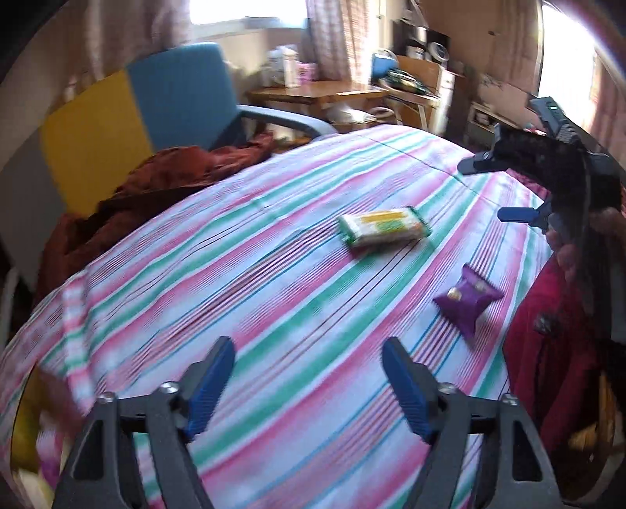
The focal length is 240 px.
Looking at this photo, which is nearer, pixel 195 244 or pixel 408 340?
pixel 408 340

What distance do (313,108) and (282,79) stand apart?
1.245 feet

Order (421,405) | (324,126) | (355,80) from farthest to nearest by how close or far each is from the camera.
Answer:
(355,80)
(324,126)
(421,405)

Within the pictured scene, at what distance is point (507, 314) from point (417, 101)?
1.67 meters

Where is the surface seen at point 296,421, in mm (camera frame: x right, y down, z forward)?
(-9, 115, 163)

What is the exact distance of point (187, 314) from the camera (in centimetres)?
22.6

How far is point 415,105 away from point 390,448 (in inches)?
83.77

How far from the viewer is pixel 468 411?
0.06 m

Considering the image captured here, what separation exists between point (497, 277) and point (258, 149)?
55.1 cm

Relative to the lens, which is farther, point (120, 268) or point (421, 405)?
point (120, 268)

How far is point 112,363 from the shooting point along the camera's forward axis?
0.18 meters

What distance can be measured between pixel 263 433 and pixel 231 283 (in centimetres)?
15.4

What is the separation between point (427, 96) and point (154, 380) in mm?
1927

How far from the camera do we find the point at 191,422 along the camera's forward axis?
0.06m

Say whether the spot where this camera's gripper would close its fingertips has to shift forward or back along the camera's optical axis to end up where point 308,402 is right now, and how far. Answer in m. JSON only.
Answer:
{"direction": "forward", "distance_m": 0.042}

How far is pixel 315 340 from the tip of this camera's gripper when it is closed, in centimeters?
8.1

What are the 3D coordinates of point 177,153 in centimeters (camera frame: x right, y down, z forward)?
(-28.2, -26.2, 42.2)

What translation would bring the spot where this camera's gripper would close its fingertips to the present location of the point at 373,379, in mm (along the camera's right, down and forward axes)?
(54, 53, 50)

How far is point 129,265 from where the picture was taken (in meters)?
0.28

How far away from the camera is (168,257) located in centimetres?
27.9

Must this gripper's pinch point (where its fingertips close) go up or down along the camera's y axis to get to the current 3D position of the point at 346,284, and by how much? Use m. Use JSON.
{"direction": "up", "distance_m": 0.024}

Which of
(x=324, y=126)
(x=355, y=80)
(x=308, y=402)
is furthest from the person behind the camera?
(x=355, y=80)

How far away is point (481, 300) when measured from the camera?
0.601 feet

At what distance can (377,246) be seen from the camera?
27.6 cm

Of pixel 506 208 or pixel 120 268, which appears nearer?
pixel 506 208

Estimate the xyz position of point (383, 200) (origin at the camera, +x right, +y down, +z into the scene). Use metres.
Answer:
(0.111, -0.108, 0.331)

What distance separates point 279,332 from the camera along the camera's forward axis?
0.702 ft
